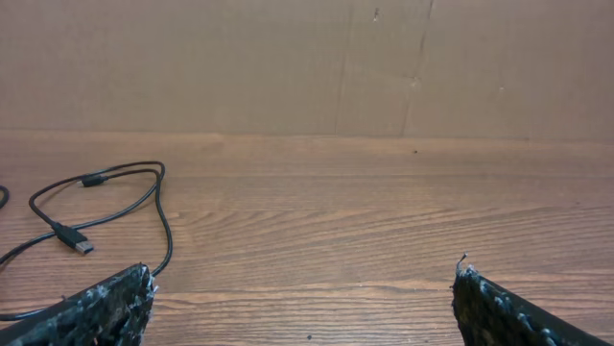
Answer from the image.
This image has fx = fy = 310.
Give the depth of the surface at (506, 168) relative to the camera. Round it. Close to 56 cm.
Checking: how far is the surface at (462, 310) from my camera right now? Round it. The depth is 9 cm.
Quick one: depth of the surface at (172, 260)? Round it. The surface at (172, 260) sits about 32 cm away.
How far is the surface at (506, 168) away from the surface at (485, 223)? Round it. 21 cm or so.
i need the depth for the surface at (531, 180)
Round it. Somewhere near 53 cm.
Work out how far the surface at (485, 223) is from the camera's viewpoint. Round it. It's about 42 cm away.
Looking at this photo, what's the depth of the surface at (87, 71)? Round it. Approximately 53 cm.
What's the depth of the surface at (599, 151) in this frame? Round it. The depth is 67 cm.
